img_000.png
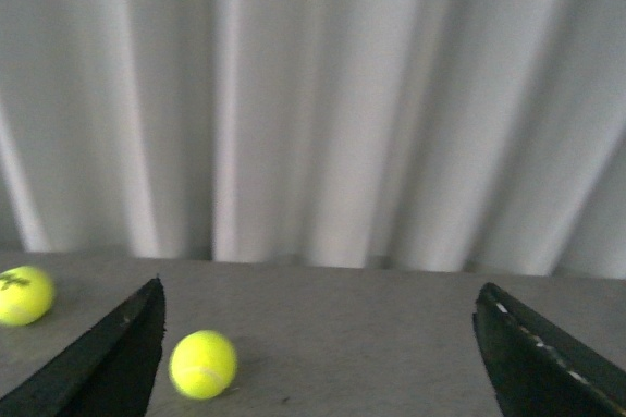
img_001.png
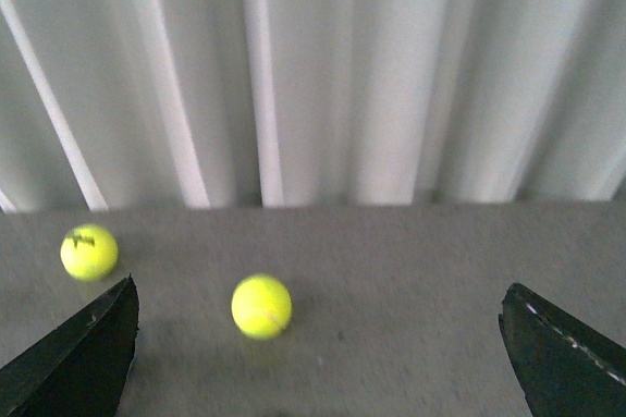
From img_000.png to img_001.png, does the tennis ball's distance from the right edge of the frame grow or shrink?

Grow.

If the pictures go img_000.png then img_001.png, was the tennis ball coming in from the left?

No.

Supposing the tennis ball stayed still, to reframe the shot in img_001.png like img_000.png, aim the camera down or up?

Up.

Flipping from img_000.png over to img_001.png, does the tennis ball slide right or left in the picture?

Left.

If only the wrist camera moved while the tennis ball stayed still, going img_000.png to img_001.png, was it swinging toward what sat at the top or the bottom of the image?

The bottom.

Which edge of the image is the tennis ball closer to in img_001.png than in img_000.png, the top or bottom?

Top.

